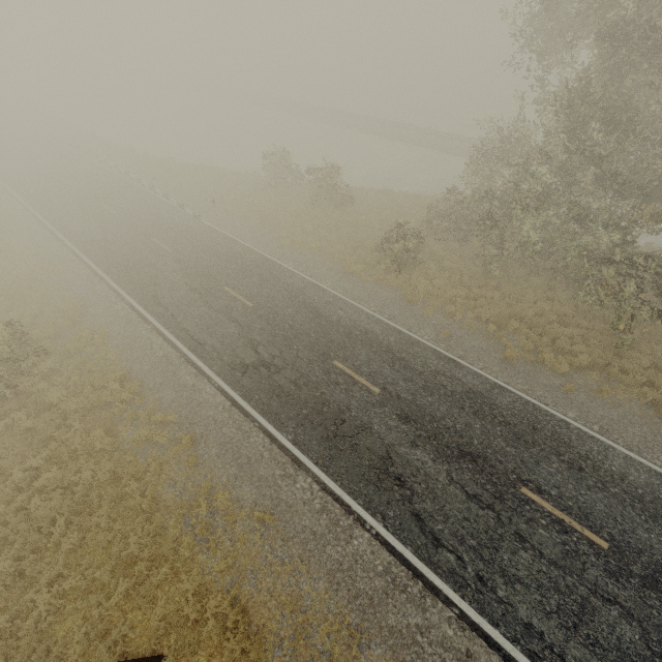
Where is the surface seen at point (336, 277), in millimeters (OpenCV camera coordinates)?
(312, -2917, 18125)

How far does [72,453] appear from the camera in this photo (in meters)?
10.8

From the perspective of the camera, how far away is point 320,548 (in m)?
8.84

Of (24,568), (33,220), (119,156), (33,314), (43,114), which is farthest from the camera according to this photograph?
(43,114)

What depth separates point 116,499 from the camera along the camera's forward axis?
961 cm

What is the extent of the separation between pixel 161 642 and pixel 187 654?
3.22 ft

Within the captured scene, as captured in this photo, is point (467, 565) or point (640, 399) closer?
point (467, 565)

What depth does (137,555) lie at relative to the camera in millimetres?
8805

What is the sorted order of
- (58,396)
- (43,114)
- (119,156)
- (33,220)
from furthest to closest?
(43,114), (119,156), (33,220), (58,396)

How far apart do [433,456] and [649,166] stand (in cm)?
1433

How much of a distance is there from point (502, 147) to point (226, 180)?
20.5 meters

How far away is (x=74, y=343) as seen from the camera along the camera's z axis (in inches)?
532

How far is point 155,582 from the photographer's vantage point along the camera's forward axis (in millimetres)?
8398

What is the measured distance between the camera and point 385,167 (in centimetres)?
3334

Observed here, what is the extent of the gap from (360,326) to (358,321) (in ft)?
1.22

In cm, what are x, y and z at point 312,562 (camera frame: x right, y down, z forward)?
(-47, 602, 862)

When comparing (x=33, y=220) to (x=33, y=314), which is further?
(x=33, y=220)

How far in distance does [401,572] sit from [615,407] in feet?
33.3

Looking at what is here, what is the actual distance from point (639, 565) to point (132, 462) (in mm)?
14197

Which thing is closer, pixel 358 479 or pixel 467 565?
pixel 467 565

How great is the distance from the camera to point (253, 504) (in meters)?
9.61
